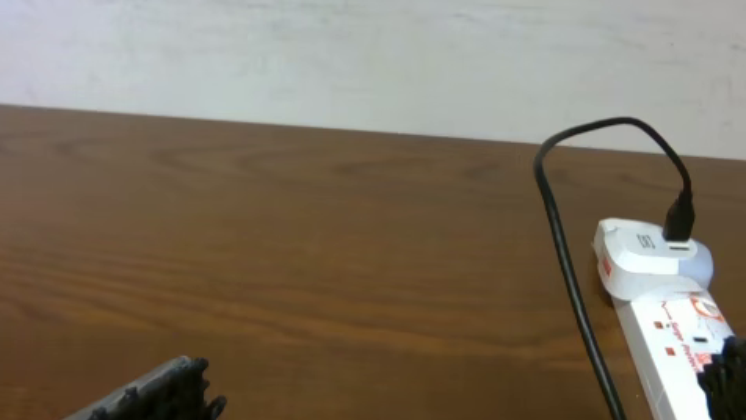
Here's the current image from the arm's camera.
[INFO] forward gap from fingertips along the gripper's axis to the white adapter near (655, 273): 0.212 m
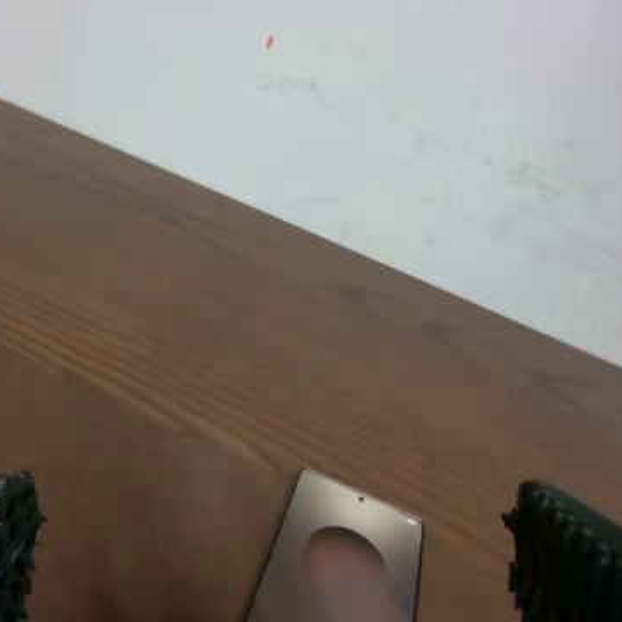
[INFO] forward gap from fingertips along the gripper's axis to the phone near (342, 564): 0.129 m
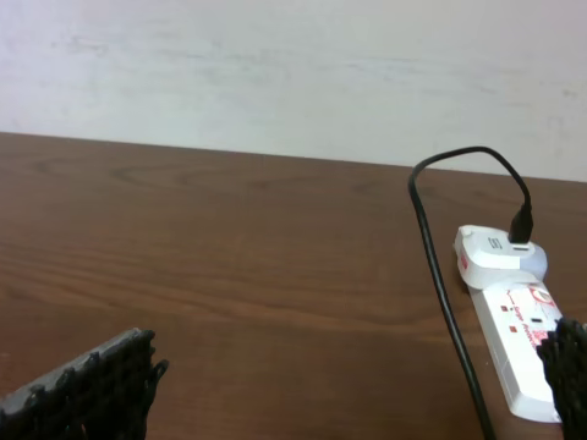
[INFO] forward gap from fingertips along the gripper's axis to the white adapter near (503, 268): 0.212 m
